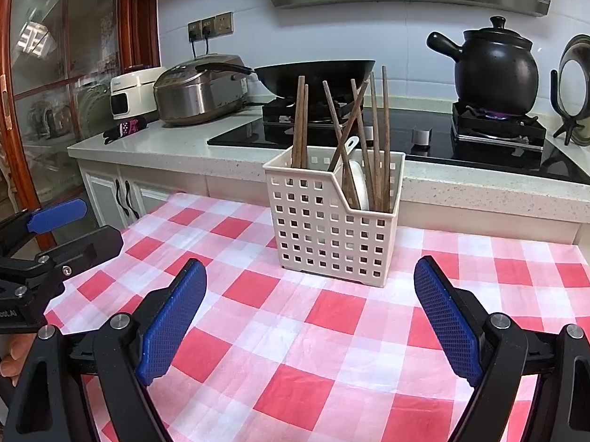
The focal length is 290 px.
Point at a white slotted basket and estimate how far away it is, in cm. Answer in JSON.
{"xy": [322, 236], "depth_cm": 33.0}
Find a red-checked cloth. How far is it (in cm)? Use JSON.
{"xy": [297, 379], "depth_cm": 22.6}
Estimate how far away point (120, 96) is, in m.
0.934
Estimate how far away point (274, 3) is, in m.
0.845
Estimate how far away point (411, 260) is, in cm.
37.3
